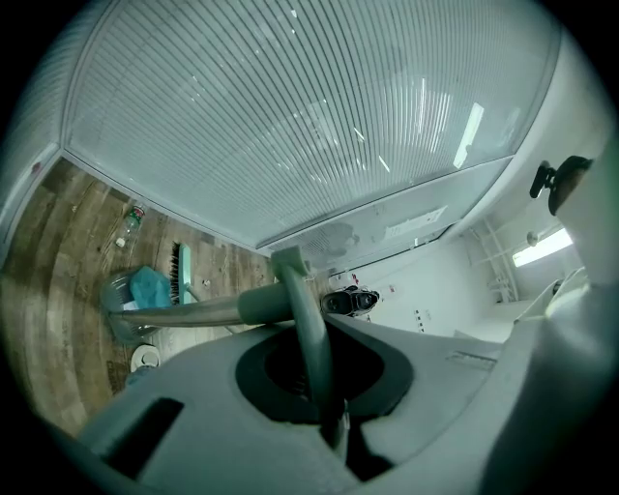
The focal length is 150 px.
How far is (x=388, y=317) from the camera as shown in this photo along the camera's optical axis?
2.493m

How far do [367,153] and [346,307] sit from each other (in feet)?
5.943

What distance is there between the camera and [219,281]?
2.372 ft

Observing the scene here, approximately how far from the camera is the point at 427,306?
91.43 inches

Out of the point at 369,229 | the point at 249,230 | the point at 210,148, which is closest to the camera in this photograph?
the point at 210,148

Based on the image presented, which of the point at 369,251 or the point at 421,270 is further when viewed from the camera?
the point at 421,270

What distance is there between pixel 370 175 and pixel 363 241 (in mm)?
869

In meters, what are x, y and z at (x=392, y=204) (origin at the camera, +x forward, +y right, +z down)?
(0.935, 0.562, -0.298)

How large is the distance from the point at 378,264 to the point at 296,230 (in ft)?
7.713

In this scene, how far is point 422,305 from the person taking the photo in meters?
2.358

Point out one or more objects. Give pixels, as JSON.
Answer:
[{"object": "handle", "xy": [193, 312]}, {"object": "dustpan", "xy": [117, 296]}]

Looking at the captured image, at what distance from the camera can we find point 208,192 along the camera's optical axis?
560 mm

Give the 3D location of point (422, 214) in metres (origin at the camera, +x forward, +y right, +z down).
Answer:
(1.151, 1.017, -0.301)

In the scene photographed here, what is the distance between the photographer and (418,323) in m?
2.292

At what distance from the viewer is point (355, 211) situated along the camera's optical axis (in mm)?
889

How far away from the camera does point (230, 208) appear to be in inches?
27.06

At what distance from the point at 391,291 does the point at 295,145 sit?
2.959 m

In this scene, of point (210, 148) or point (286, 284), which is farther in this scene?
point (210, 148)
